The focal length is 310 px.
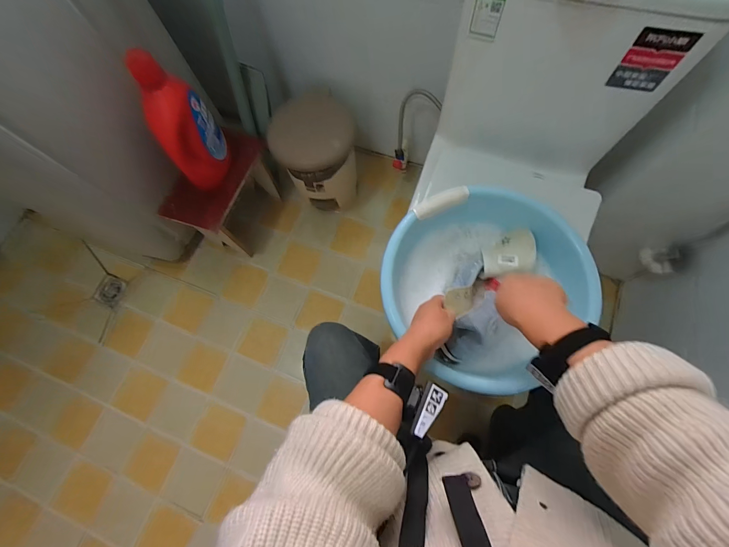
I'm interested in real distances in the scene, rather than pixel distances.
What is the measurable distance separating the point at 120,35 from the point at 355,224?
0.811 meters

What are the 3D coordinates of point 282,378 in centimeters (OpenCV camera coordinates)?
(-25.0, 31.7, 95.3)

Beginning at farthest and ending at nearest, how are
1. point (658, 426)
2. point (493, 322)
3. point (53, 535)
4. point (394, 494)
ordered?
point (53, 535), point (493, 322), point (394, 494), point (658, 426)

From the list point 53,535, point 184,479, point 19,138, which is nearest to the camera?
point 19,138

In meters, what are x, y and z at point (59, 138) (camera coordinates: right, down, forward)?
(-0.723, -0.322, 0.747)

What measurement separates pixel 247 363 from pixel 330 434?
0.983 metres

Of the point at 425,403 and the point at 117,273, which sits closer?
the point at 425,403

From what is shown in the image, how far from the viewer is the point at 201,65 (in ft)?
3.190

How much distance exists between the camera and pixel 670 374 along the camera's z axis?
0.873 ft

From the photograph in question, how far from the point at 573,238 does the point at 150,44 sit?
3.604 ft

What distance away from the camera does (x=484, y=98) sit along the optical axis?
773mm

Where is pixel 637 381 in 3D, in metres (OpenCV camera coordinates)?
(0.235, 0.093, 0.271)

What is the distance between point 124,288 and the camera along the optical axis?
1.220 meters

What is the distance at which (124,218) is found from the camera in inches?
39.12

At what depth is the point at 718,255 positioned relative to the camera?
749 millimetres

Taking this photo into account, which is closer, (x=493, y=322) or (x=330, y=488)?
(x=330, y=488)

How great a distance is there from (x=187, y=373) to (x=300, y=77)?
3.739ft

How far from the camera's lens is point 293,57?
3.567ft

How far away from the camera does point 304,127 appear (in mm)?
1020

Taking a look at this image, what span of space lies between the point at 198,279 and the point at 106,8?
823mm

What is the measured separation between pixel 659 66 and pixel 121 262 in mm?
1599

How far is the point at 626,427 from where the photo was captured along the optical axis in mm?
265

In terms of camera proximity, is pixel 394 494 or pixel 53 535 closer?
pixel 394 494
